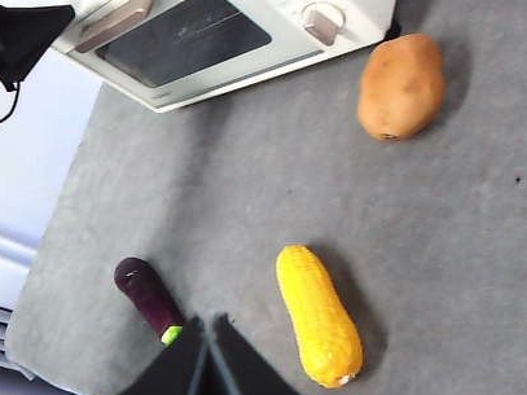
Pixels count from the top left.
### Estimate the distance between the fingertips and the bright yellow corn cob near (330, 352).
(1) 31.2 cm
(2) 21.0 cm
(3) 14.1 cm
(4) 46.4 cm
1

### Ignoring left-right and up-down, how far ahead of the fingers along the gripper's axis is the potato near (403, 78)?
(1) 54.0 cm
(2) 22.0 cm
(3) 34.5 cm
3

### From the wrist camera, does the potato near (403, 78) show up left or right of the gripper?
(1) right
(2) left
1

